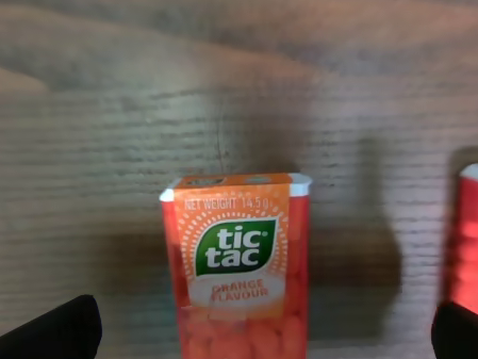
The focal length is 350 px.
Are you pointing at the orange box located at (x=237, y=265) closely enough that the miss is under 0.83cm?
no
